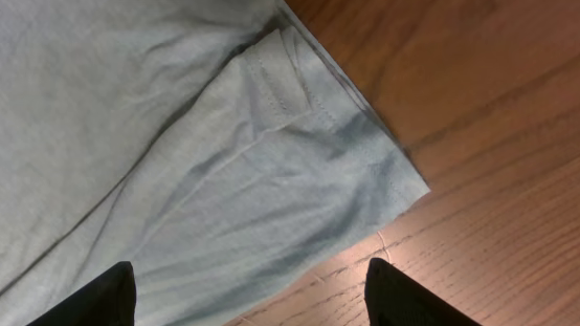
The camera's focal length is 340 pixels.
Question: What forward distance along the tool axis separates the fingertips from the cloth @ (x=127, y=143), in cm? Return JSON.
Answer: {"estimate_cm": 13.3}

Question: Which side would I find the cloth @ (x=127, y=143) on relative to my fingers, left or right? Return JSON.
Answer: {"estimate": "left"}

